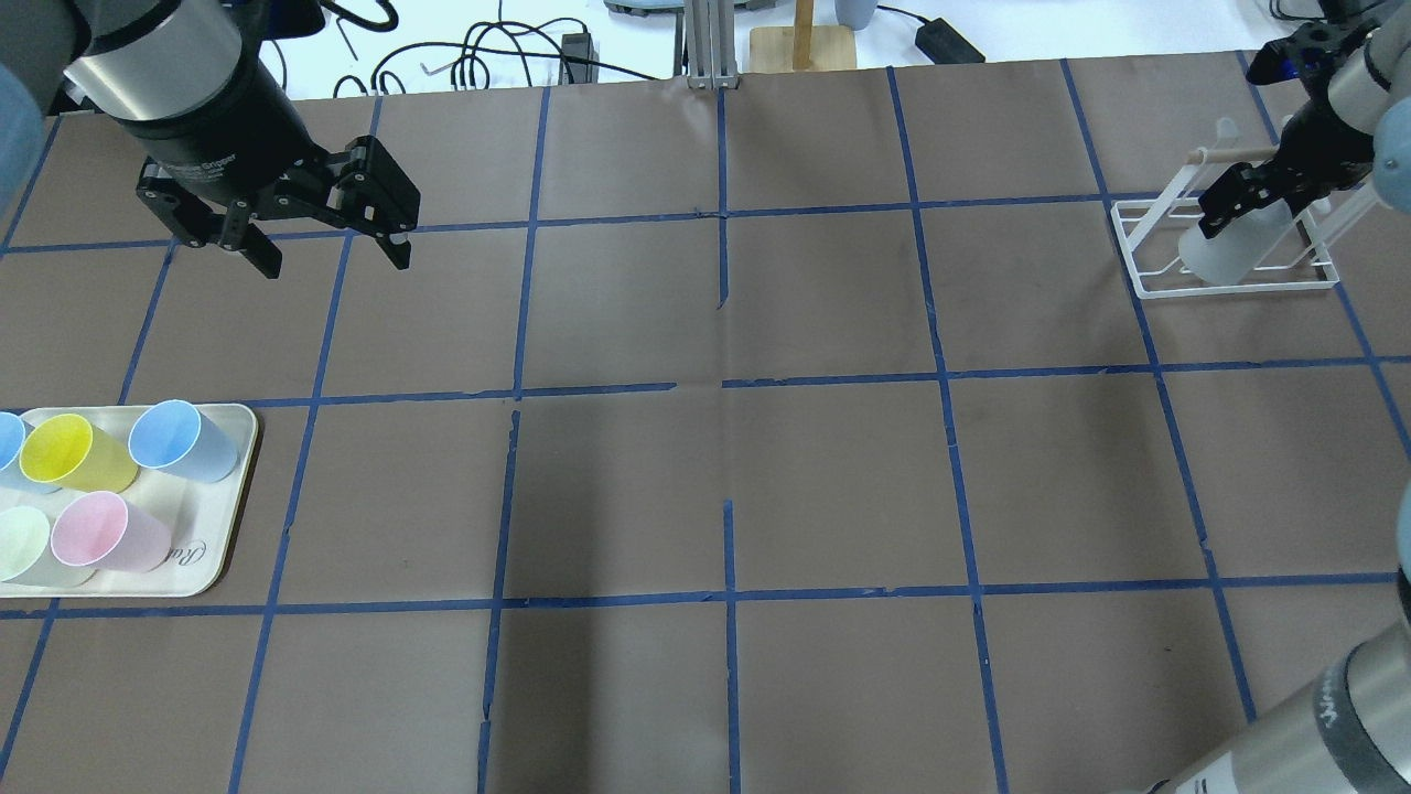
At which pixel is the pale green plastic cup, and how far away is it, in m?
(25, 547), 0.801 m
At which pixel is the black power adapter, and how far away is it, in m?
(938, 40), 1.164 m
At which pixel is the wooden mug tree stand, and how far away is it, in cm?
(803, 45), 114.2 cm
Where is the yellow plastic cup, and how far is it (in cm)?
(63, 448), 84.3 cm
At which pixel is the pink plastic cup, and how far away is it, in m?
(100, 530), 0.810 m
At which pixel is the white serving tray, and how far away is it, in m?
(201, 521), 0.841 m
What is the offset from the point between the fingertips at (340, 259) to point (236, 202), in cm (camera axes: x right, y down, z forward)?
-1.6, -1.7, -9.1
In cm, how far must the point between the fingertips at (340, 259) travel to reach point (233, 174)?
13.6
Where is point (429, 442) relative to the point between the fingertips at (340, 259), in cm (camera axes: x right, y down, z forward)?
-6.0, 14.8, 33.6
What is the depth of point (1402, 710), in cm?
29.3
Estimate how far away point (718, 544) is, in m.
0.807
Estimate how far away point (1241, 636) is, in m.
0.743
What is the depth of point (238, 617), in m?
0.804
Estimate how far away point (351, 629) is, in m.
0.796
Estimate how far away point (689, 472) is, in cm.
84.1
